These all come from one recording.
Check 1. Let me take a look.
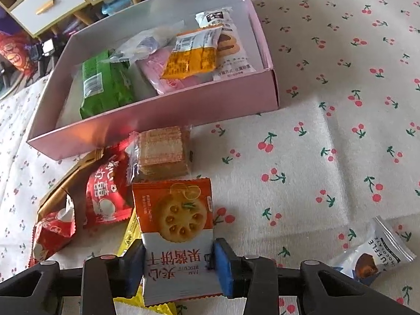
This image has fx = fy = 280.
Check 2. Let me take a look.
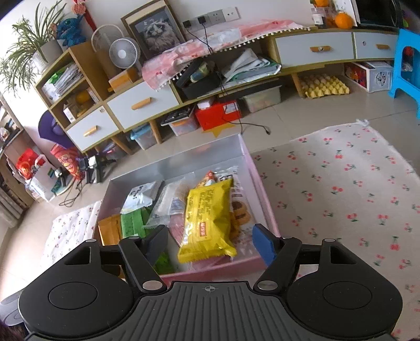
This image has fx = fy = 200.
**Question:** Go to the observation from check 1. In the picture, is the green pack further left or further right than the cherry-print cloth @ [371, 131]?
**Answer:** left

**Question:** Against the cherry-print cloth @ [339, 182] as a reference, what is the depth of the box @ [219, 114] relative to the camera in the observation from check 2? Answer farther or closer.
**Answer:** farther

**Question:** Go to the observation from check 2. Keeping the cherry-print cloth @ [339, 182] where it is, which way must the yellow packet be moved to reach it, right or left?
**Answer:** right

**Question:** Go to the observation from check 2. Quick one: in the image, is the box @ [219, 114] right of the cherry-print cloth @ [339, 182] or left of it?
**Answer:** left

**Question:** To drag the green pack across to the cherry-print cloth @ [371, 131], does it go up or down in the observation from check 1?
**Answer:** down

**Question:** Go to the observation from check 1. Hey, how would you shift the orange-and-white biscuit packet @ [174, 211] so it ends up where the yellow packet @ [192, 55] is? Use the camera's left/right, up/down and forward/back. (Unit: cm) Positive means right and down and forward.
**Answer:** 1.4, -12.4, 9.1

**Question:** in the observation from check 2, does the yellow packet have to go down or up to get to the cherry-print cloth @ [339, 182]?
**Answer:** up

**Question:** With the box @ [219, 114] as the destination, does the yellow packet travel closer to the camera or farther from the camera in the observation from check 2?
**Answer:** farther

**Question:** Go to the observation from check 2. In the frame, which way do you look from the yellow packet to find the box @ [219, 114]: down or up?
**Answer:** up

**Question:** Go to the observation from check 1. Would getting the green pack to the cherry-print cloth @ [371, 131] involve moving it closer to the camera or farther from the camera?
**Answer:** closer

